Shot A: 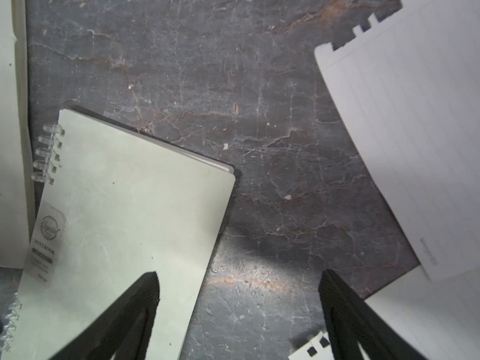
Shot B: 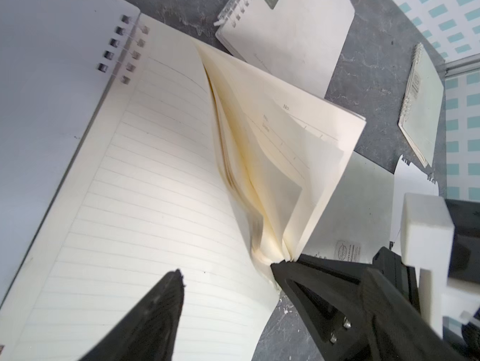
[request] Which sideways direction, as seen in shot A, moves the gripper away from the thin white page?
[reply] Left.
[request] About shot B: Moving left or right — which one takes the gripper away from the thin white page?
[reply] Right.
